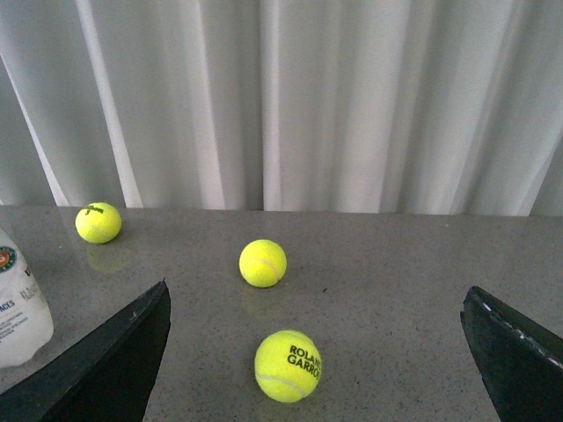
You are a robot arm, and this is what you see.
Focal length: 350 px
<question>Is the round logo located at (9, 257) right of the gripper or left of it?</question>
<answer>left</answer>
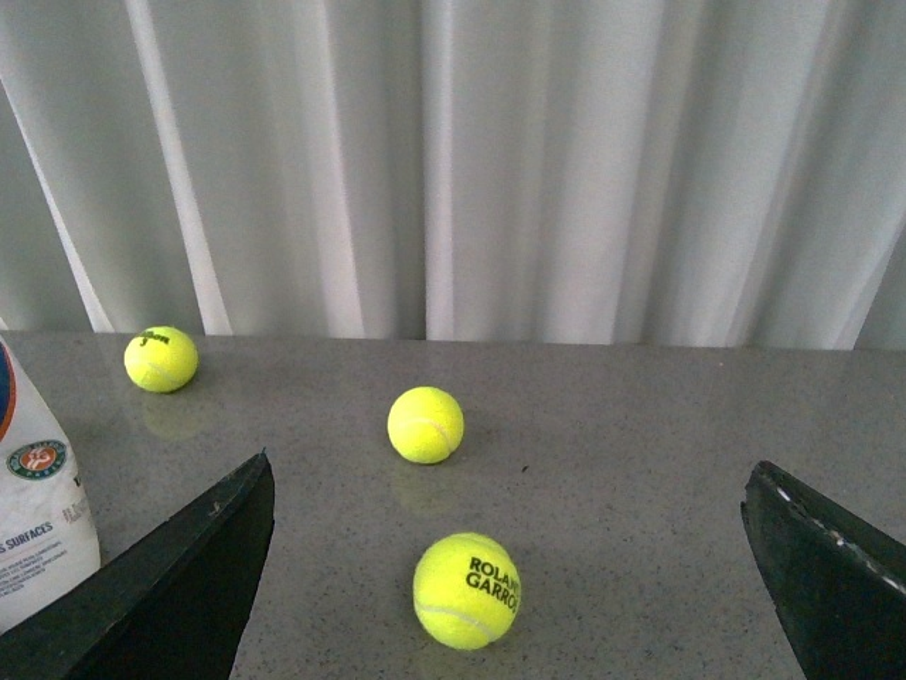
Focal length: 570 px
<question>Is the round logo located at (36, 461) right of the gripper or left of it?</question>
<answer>left</answer>
